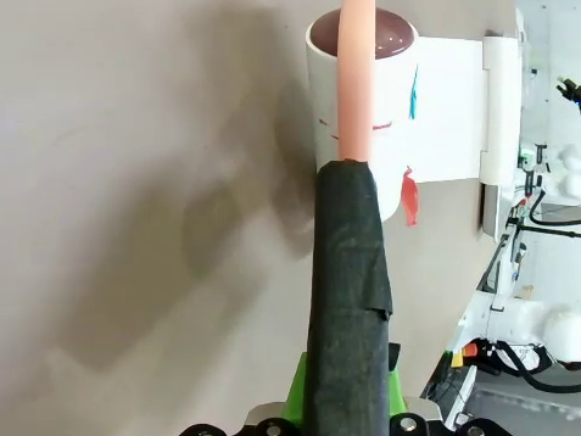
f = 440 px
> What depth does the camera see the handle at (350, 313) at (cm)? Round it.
That's 10 cm.
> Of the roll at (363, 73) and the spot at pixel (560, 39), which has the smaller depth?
The nearer one is the roll at (363, 73).
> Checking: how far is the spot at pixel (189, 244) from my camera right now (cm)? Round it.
The camera is 17 cm from the spot at pixel (189, 244).
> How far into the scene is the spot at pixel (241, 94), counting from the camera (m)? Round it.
Looks like 0.18 m.
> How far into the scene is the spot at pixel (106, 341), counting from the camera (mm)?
Looks like 142 mm.
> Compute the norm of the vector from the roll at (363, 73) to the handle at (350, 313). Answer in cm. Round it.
Looks like 8 cm.
